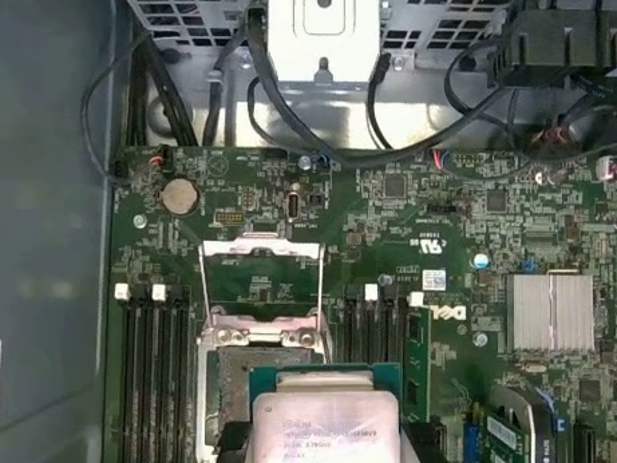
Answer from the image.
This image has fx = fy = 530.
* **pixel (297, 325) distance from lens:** 29 cm
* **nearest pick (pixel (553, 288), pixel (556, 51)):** pixel (556, 51)
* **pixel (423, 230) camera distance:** 30 cm
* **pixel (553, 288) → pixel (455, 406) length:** 8 cm
